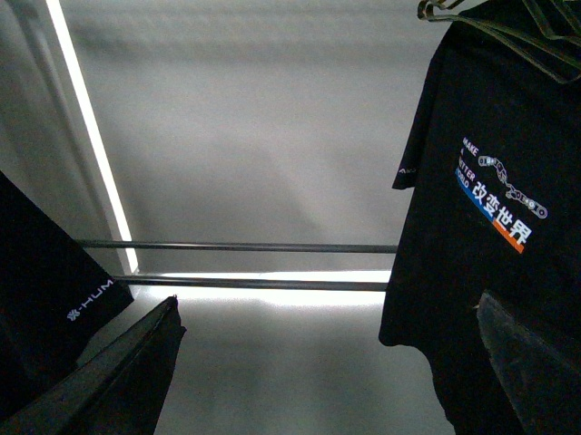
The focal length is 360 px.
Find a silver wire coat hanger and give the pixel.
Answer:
(451, 17)

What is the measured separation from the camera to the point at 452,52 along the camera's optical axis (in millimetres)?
595

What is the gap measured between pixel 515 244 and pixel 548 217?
0.239 feet

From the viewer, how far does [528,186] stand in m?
0.49

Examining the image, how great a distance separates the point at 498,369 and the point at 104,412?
0.298 ft

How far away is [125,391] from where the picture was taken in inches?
2.88

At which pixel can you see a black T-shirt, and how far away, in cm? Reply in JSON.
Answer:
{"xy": [495, 195], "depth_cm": 54.8}

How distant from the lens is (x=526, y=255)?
0.50 meters

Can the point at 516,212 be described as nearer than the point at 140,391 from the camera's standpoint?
No

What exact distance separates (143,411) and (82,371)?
0.02 meters

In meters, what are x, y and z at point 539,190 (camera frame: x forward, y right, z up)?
(0.471, 0.328, 0.041)

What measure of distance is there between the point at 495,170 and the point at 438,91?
187 millimetres

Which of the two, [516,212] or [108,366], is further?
[516,212]

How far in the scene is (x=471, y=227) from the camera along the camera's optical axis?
620 mm

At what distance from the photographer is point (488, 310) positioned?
0.305 ft

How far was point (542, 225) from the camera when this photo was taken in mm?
471

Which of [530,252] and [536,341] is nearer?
[536,341]

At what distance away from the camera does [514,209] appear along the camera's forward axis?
0.51m

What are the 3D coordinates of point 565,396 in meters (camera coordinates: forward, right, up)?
(0.071, 0.054, -0.035)
